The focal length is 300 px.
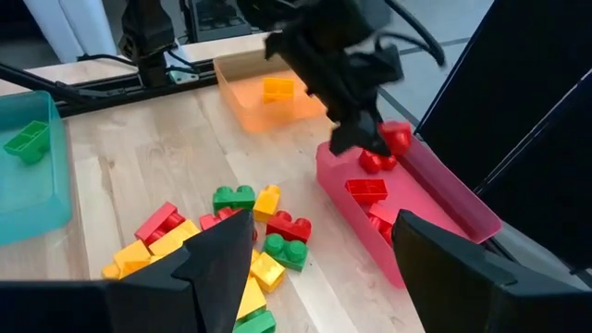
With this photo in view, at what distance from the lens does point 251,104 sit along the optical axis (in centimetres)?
64.2

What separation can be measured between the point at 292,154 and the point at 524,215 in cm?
142.8

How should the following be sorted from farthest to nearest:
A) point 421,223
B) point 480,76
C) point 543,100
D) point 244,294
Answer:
point 480,76 > point 543,100 > point 244,294 > point 421,223

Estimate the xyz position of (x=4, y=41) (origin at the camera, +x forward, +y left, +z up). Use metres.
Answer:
(2.050, 2.021, 0.878)

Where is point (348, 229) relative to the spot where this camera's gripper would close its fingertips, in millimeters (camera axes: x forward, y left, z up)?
(367, -70, -79)

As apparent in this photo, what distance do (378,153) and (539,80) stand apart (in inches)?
47.08

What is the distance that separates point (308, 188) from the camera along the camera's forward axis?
52.1cm

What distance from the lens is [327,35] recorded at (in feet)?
1.04

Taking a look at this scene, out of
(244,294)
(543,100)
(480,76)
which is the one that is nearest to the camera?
(244,294)

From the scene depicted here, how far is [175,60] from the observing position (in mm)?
673

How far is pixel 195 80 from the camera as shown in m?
0.65

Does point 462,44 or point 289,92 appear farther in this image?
point 462,44

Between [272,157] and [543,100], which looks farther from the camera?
[543,100]

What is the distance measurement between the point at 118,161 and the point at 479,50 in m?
1.54

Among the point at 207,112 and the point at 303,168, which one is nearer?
the point at 303,168

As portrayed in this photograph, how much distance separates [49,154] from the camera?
503 mm

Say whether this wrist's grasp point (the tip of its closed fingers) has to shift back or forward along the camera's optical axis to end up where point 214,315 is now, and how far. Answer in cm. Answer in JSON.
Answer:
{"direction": "back", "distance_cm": 4.1}

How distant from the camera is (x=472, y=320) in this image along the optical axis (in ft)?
0.21

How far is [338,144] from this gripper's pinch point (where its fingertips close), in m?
0.25

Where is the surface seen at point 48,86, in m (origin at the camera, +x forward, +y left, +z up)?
(0.515, 0.433, 0.143)

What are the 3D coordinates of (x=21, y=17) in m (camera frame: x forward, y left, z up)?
(2.071, 1.921, 1.056)

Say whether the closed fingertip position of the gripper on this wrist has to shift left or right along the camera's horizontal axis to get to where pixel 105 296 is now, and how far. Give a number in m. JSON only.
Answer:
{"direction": "left", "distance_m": 0.033}

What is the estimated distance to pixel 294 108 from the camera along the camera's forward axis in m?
0.60

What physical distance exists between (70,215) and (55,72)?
39.3 cm

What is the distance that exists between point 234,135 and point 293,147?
118mm

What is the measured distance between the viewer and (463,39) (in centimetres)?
289.2

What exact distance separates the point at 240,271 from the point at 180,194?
1.433 feet
